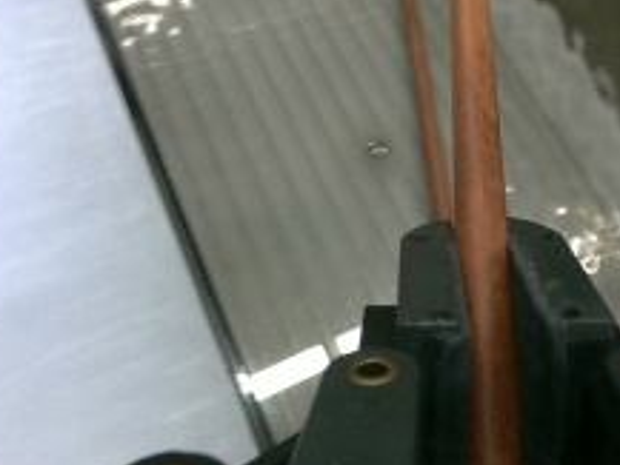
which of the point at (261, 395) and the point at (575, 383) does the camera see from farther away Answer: point at (261, 395)
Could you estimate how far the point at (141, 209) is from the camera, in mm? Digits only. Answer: 223
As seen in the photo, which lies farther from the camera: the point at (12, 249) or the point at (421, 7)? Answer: point at (421, 7)
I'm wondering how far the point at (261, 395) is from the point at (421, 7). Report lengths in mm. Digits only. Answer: 178
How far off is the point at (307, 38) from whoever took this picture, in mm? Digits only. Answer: 259
